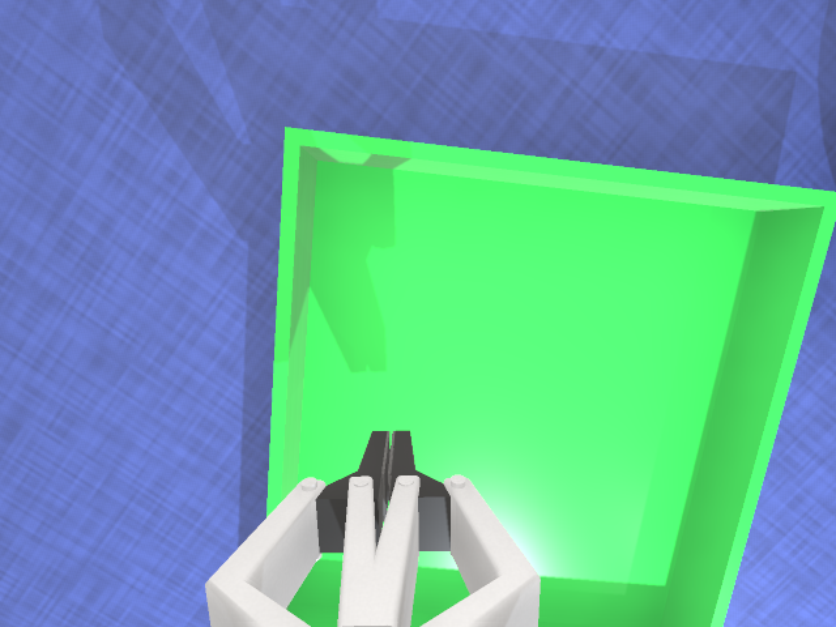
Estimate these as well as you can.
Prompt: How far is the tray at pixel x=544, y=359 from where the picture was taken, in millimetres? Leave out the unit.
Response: 176

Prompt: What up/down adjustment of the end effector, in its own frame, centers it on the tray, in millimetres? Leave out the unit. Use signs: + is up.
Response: 28

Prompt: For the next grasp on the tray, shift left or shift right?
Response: right

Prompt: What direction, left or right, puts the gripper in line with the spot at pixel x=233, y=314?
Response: left

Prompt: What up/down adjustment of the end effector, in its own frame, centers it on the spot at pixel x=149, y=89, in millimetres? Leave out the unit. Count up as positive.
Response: 136

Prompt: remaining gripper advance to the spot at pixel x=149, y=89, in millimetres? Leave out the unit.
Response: 30

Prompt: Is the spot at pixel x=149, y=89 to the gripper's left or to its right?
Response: left

